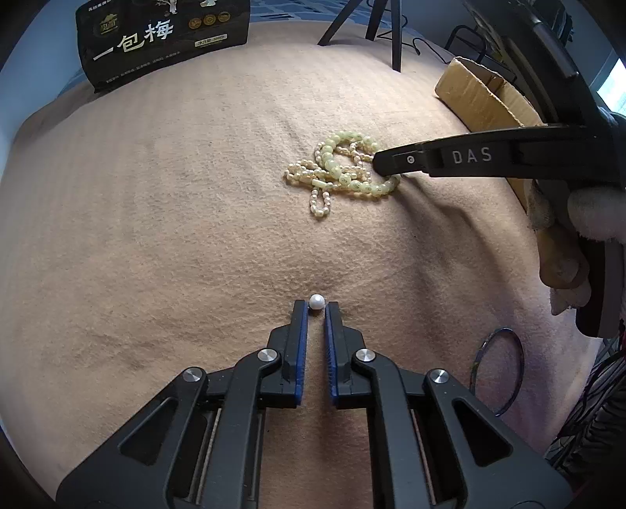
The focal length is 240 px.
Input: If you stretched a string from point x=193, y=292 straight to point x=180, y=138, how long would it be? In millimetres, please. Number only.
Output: 124
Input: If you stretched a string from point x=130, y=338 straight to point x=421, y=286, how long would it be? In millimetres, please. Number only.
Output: 174
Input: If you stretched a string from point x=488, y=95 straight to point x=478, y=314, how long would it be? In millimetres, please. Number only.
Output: 216
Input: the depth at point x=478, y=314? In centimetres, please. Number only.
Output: 13.3
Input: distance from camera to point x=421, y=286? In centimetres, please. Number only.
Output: 13.5
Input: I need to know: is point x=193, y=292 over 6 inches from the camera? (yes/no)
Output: no
